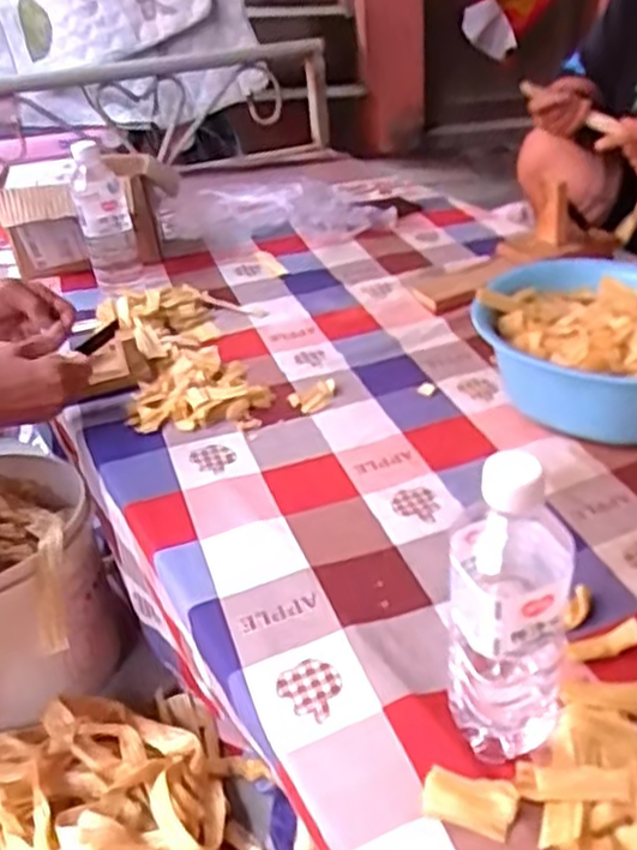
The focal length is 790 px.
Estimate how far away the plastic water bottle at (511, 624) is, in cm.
47.7
